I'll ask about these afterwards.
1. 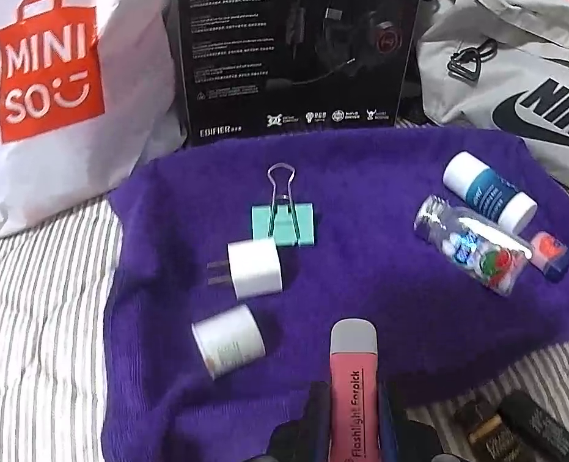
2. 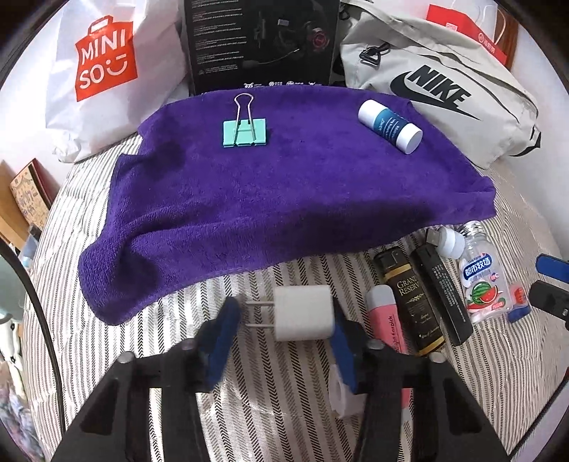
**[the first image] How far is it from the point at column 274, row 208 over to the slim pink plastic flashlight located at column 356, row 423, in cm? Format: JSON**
{"estimate_cm": 16.5}

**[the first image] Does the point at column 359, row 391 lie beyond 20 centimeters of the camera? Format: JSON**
{"estimate": false}

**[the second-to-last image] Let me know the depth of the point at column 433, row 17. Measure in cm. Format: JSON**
{"estimate_cm": 30.3}

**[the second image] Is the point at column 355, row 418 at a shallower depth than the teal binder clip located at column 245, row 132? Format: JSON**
{"estimate": true}

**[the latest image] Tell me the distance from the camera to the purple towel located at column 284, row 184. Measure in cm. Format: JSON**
{"estimate_cm": 16.3}

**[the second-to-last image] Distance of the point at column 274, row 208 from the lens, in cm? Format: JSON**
{"estimate_cm": 24.5}

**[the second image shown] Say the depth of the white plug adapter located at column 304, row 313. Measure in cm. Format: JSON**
{"estimate_cm": 9.7}

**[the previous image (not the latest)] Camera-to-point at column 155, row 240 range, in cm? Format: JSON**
{"estimate_cm": 22.4}

